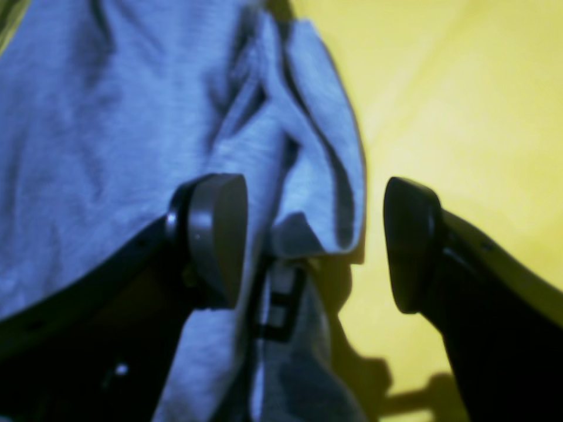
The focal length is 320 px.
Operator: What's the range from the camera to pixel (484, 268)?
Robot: About 63 mm.
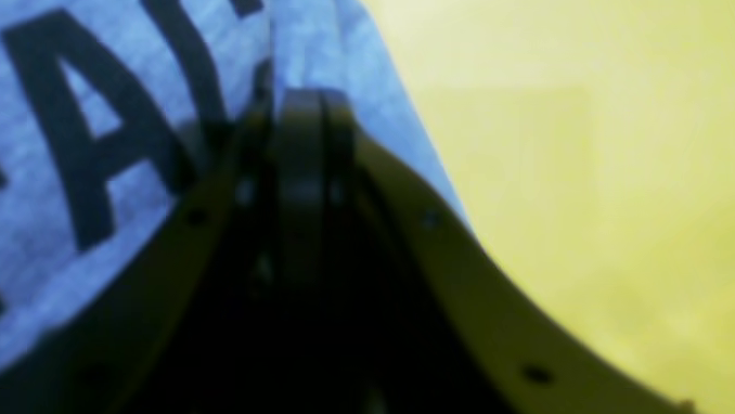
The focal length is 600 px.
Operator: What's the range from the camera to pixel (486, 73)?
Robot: About 126 mm.
